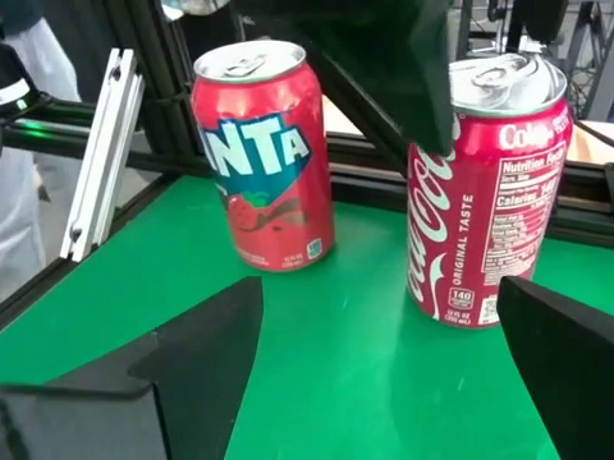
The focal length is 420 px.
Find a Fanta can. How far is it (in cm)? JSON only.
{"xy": [264, 152], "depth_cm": 19.8}
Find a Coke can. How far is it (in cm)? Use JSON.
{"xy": [488, 203], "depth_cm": 16.3}
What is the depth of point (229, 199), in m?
0.223
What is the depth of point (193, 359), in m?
0.067
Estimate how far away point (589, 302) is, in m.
0.230
